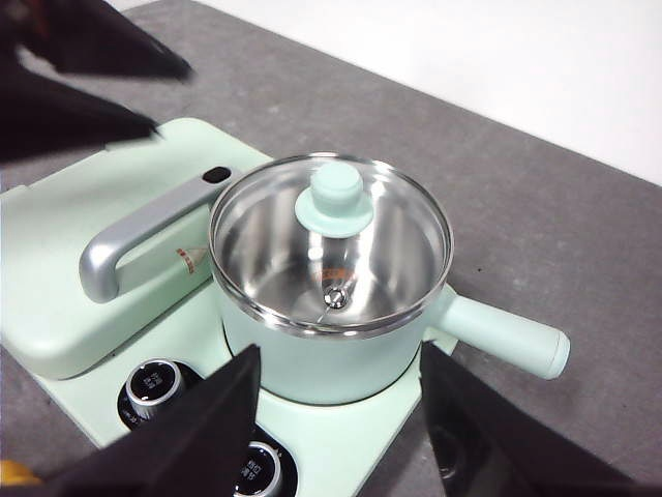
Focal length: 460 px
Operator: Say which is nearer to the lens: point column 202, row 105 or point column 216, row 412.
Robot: point column 216, row 412
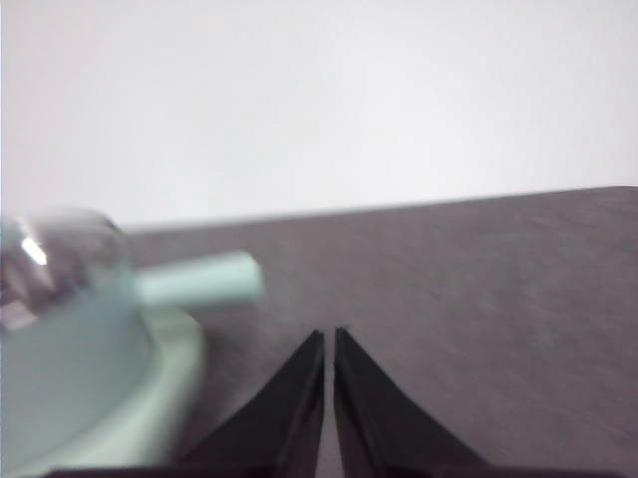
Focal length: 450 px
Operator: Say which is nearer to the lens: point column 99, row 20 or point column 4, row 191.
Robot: point column 99, row 20
